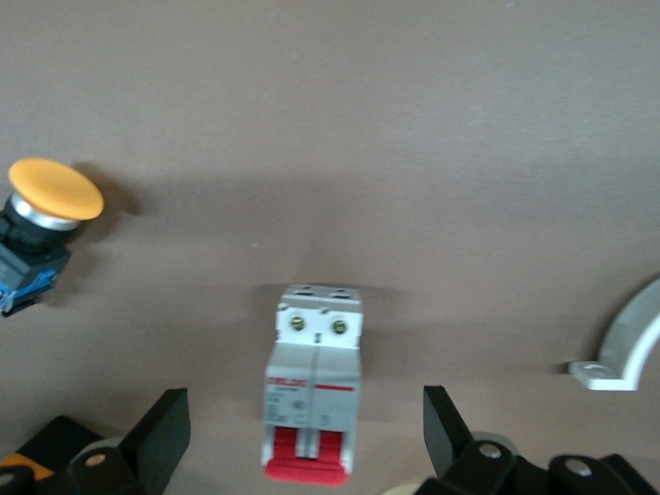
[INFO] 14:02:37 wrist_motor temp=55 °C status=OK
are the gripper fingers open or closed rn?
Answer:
Open
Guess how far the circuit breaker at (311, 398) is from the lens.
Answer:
Approx. 152 millimeters
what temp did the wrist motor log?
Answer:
55 °C
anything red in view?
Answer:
Yes, there is
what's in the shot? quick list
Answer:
A yellow-orange mushroom push button, a two-pole circuit breaker with a red toggle, a curved light grey part, and black gripper fingers.
